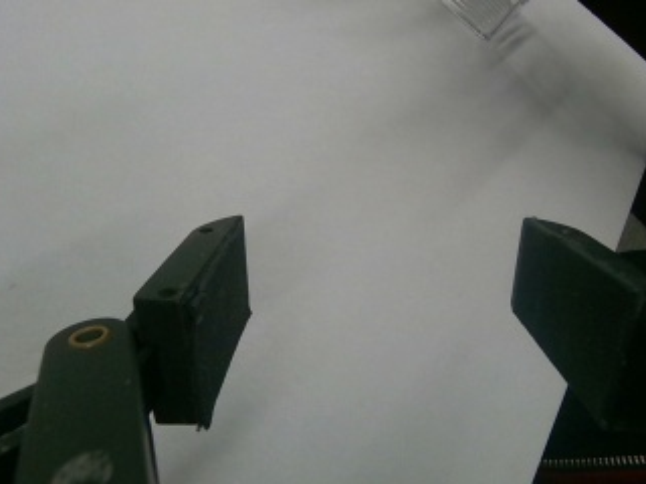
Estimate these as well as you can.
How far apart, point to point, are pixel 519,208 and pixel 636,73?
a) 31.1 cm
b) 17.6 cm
a

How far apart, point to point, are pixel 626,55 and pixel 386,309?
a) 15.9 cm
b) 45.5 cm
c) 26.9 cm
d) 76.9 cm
b

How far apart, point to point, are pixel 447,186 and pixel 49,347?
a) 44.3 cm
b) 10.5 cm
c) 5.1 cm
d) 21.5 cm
d

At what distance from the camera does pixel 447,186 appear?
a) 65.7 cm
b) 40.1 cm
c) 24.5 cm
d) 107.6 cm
c

